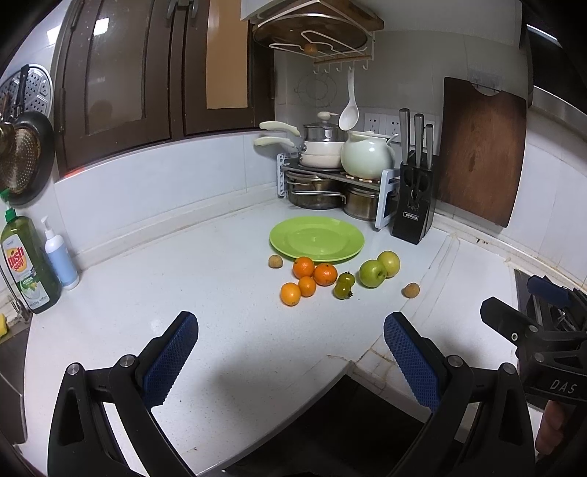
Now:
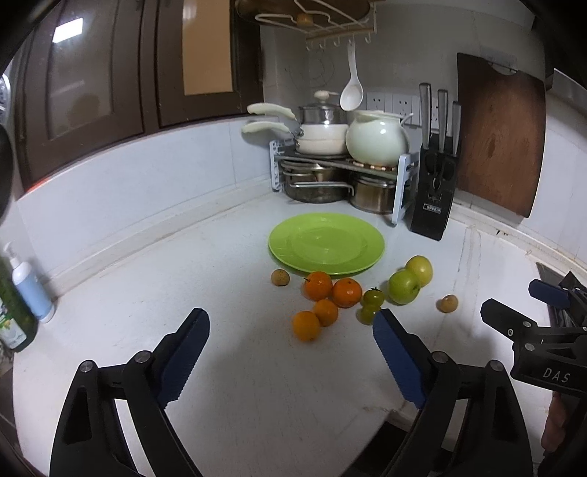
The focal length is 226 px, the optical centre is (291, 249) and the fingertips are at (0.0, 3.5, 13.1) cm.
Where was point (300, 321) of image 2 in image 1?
[285, 289]
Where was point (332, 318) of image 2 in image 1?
[311, 291]
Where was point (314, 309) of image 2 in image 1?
[298, 283]
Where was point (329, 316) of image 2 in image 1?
[308, 289]
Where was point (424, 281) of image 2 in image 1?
[391, 271]
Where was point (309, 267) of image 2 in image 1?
[299, 255]
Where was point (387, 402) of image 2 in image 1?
[348, 354]
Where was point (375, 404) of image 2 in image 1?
[337, 354]
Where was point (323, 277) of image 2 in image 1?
[307, 261]
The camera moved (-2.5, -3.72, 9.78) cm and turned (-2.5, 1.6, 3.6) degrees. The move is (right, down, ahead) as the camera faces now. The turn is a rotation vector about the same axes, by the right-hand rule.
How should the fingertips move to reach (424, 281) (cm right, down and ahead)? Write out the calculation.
In image 1: (391, 271)
Lens distortion: too large to triangulate
Depth ≈ 30.0 cm
Right of the camera ≈ 20.4 cm
Down from the camera ≈ 5.0 cm
From the fingertips = (right, down, depth) - fingertips = (20.4, 5.0, 30.0) - (0.0, 3.5, 13.1) = (20.4, 1.5, 16.9) cm
Would closing now pinch that exact spot? no
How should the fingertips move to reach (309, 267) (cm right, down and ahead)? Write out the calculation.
In image 1: (299, 255)
Lens distortion: small
Corrected for the turn = (299, 255) rotated by (2.5, -1.6, -3.6) degrees = (293, 245)
Parallax in y = 245 - 267 = -22 px
Pixels from centre = 245 - 249 = -4 px
Depth = (focal length · move down - pixels from centre · move ahead) / parallax = (226 · (-3.72) - (-4) · 9.78) / (-22) = (-840.72 - (-39.12)) / (-22) = -801.6 / (-22) = 36.4 cm
Right of the camera = (x - centre x) · depth / focal length = (309 - 291) · 36.4 / 226 = 2.9 cm
Down from the camera = (y - centre y) · depth / focal length = (267 - 249) · 36.4 / 226 = 2.9 cm
From the fingertips = (right, down, depth) - fingertips = (2.9, 2.9, 36.4) - (0.0, 3.5, 13.1) = (2.9, -0.6, 23.3) cm
Would closing now pinch that exact spot? no
